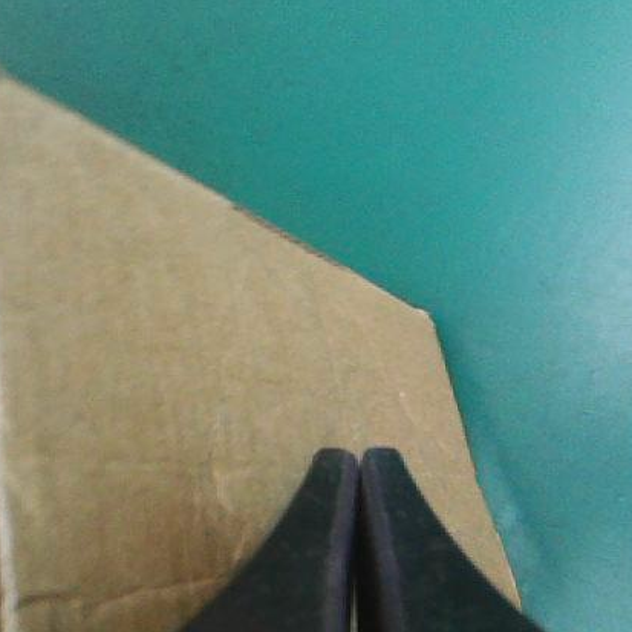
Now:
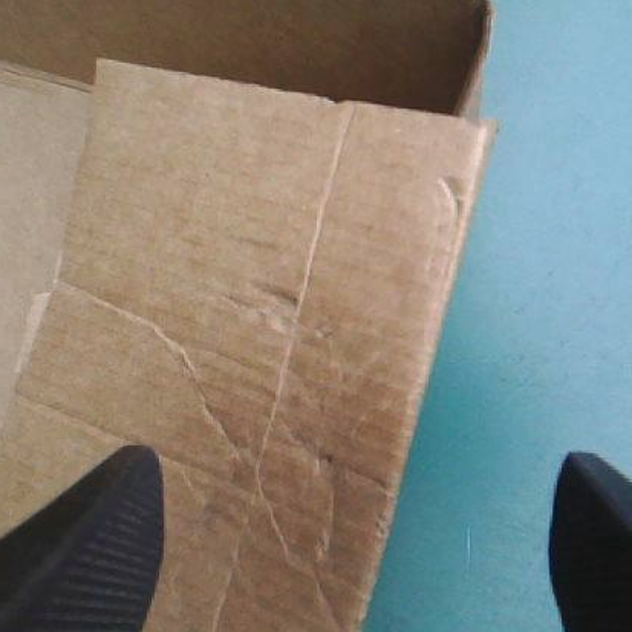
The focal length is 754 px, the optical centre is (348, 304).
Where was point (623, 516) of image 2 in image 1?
on the gripper
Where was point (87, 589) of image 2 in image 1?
on the gripper
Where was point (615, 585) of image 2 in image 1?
on the gripper
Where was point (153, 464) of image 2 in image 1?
on the gripper
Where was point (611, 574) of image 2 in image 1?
on the gripper
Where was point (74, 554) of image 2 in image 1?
on the gripper
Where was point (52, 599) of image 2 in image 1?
on the gripper
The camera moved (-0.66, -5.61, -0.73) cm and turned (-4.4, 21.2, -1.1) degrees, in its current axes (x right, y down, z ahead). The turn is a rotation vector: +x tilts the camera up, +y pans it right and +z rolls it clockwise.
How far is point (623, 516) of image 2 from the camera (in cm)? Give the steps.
In image 1: it moves with the camera, so can't triangulate
Depth ~ 9.7 cm
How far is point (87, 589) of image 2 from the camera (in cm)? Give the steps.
In image 1: it moves with the camera, so can't triangulate
Depth ~ 9.2 cm
